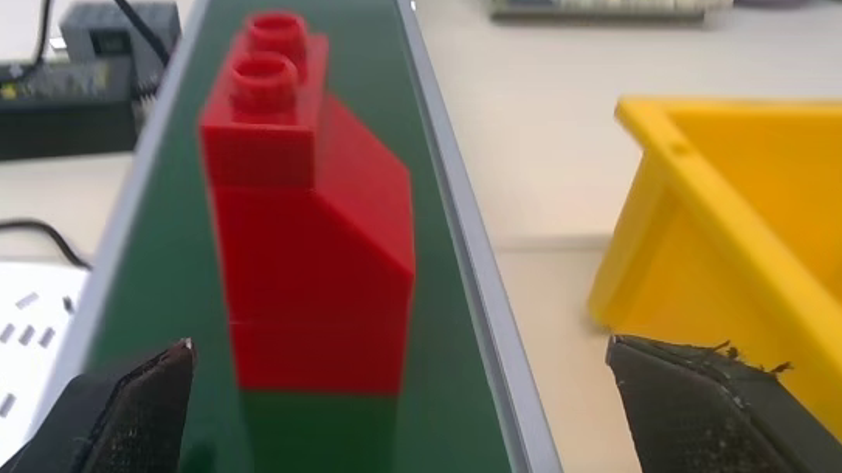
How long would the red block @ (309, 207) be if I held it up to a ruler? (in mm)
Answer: 67 mm end to end.
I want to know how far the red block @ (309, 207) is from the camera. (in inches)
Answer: Estimated at 3.6 in.
